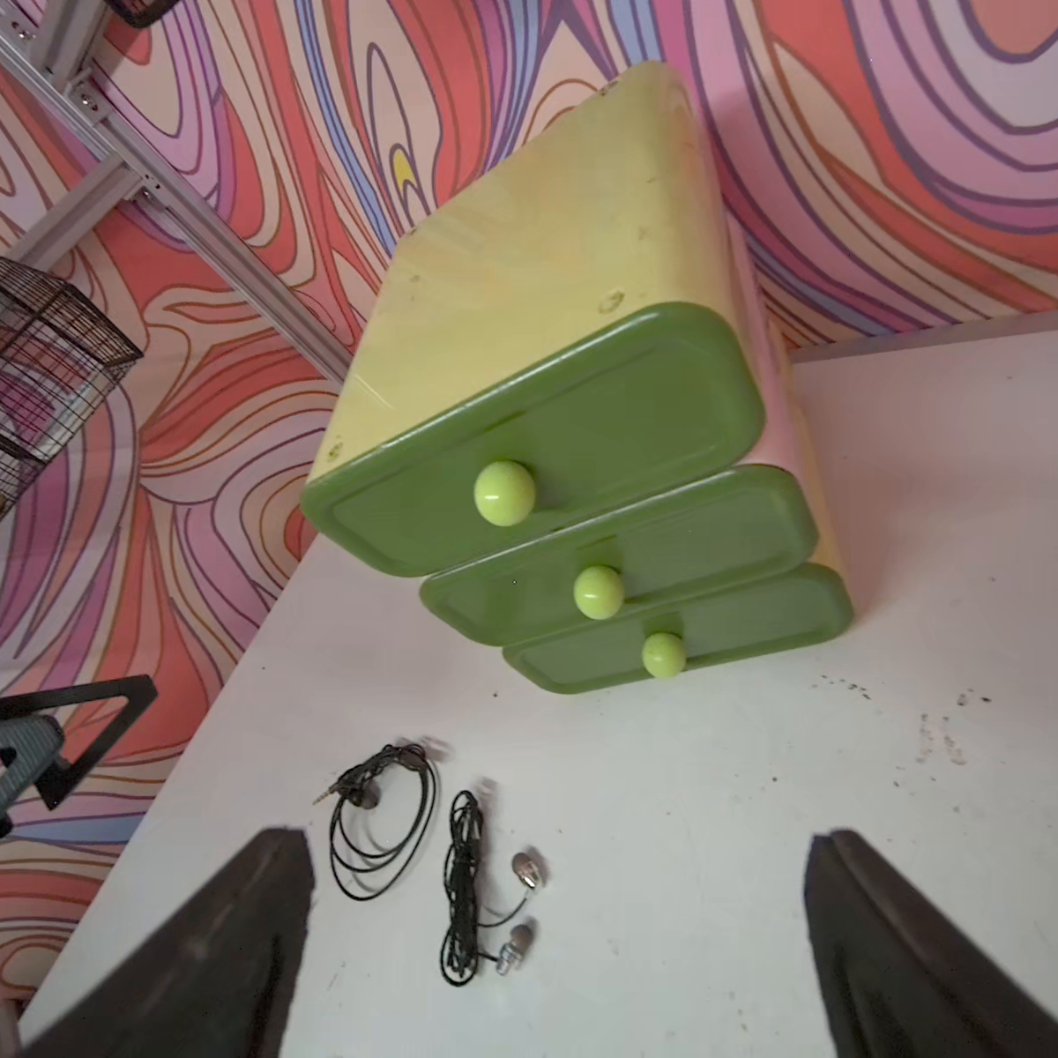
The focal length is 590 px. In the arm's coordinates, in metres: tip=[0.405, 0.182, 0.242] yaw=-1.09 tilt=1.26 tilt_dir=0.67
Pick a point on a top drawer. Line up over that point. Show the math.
Top drawer: at (553, 350)
Going straight down, the gripper lands at: (859, 1023)
Gap right in the image ≈ -0.010 m
Gap up in the image ≈ 0.155 m
Image right, in the arm's axes = (cos(yaw), sin(yaw)) = (cos(-1.09), sin(-1.09)) = (0.462, -0.887)
Image up, in the arm's axes = (-sin(yaw), cos(yaw)) = (0.887, 0.462)
Move = gap right × image right + gap up × image up = -0.010 × (0.462, -0.887) + 0.155 × (0.887, 0.462) = (0.133, 0.080) m
New position = tip + move = (0.405, 0.182) + (0.133, 0.080) = (0.538, 0.262) m
Length of the move = √(0.133² + 0.080²) = 0.155 m
Lined up before the move (within 0.02 m)? 0.155 ≥ 0.02, so no
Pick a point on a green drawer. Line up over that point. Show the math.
Green drawer: at (787, 611)
Going straight down, the gripper lands at: (859, 1023)
Gap right in the image ≈ 0.021 m (as if seen from straight overhead; perspective puts the point's pixel left of the landing spot)
Gap up in the image ≈ 0.153 m
Image right, in the arm's axes = (cos(yaw), sin(yaw)) = (cos(-1.09), sin(-1.09)) = (0.462, -0.887)
Image up, in the arm's axes = (-sin(yaw), cos(yaw)) = (0.887, 0.462)
Move = gap right × image right + gap up × image up = 0.021 × (0.462, -0.887) + 0.153 × (0.887, 0.462) = (0.145, 0.052) m
New position = tip + move = (0.405, 0.182) + (0.145, 0.052) = (0.550, 0.234) m
Length of the move = √(0.145² + 0.052²) = 0.154 m
Lined up before the move (within 0.02 m)? 0.154 ≥ 0.02, so no
